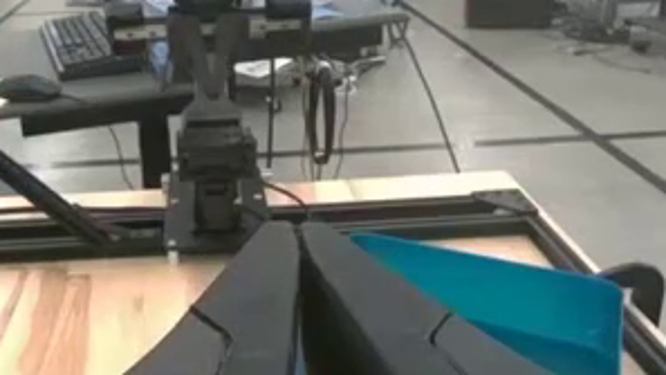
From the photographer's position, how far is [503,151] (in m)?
3.36

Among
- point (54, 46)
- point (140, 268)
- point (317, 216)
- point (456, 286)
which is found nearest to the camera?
point (456, 286)

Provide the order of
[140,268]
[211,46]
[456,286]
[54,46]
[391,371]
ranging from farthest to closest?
[54,46], [140,268], [456,286], [211,46], [391,371]

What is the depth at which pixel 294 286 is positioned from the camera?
0.278 feet

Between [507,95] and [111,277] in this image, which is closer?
[111,277]

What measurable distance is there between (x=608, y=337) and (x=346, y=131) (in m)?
2.85

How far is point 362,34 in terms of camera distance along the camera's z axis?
4.468ft

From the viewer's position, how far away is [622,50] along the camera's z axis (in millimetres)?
4758

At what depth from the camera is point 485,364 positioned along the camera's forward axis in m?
0.07

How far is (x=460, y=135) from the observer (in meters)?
3.49

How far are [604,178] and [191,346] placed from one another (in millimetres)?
3239

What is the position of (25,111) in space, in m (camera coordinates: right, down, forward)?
(-0.483, -0.118, 1.086)

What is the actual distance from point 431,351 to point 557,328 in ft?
2.25

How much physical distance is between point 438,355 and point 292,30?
62.9 cm

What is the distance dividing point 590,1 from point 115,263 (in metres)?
4.92

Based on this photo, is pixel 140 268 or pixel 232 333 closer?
pixel 232 333

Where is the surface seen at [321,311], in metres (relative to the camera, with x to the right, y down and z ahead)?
(-0.002, 0.015, 0.090)

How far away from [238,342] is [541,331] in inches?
27.40

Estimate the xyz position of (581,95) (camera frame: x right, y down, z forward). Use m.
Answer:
(1.271, -0.487, 3.967)

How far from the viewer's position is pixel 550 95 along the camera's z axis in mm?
3974

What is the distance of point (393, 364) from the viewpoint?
68mm

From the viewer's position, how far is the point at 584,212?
112.30 inches

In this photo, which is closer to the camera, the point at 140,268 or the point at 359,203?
the point at 140,268
